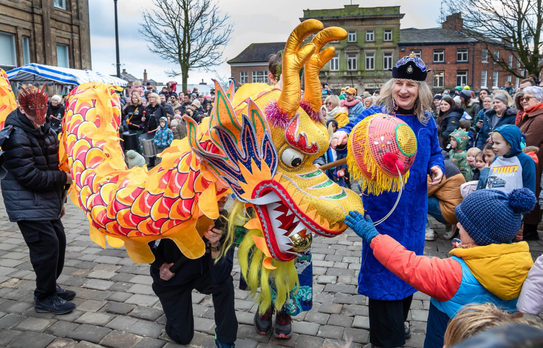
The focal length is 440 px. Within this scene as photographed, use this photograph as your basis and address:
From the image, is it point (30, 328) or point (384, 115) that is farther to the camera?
point (30, 328)

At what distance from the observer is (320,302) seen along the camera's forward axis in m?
4.06

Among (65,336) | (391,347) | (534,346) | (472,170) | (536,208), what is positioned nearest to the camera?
(534,346)

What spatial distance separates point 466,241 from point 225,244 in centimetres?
135

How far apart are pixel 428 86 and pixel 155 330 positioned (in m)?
2.80

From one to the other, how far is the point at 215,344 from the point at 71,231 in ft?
13.3

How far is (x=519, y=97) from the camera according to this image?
692cm

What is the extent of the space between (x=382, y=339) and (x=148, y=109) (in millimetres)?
9669

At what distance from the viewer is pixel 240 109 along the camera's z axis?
89.8 inches

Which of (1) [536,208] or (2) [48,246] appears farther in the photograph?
(1) [536,208]

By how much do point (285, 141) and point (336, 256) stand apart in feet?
11.0

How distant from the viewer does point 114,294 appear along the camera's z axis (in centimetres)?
431

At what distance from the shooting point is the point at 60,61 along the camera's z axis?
22.2m

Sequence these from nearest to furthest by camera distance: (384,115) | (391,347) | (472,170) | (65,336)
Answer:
1. (384,115)
2. (391,347)
3. (65,336)
4. (472,170)

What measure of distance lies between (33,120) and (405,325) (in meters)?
3.51

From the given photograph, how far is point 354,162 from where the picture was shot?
2.30 metres

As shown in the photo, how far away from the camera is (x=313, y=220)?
85.3 inches

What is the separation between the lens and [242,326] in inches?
144

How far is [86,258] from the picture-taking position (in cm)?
536

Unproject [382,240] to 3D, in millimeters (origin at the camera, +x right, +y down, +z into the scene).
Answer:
(549, 330, 2193)

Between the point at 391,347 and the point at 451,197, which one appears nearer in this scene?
the point at 391,347

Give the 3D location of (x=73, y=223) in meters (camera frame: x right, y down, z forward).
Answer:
(-3.06, 0.77, 6.85)

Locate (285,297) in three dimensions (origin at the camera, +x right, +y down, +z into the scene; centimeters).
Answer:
(9, 76, 271)
